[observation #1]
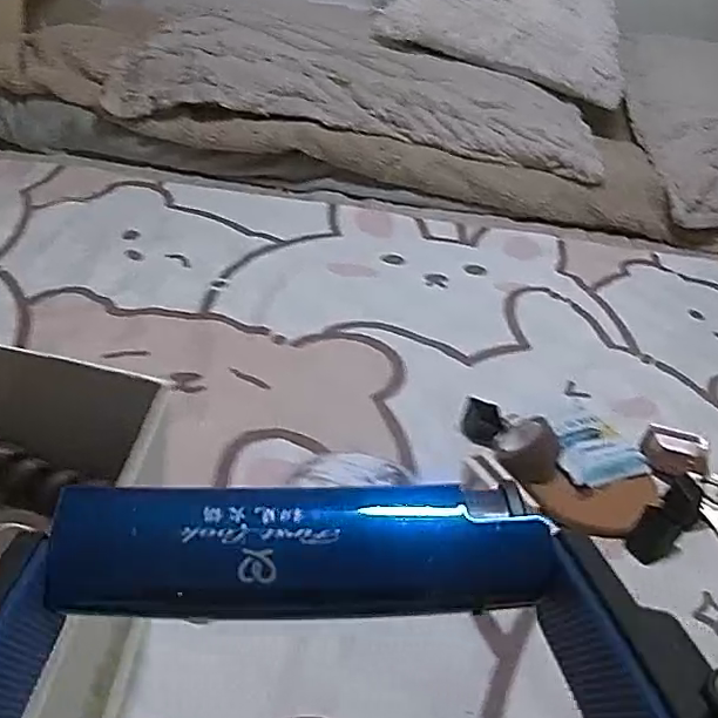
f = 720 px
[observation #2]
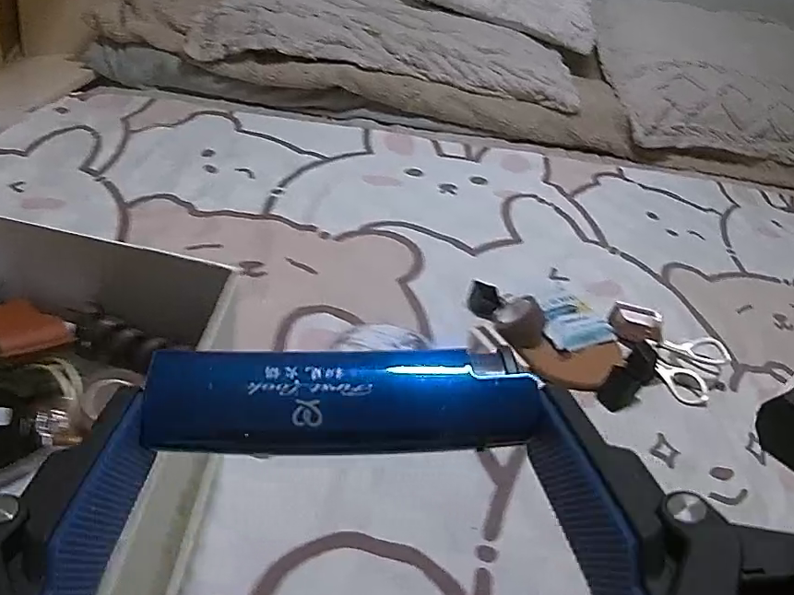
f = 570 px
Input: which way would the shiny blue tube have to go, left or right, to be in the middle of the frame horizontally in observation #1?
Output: right
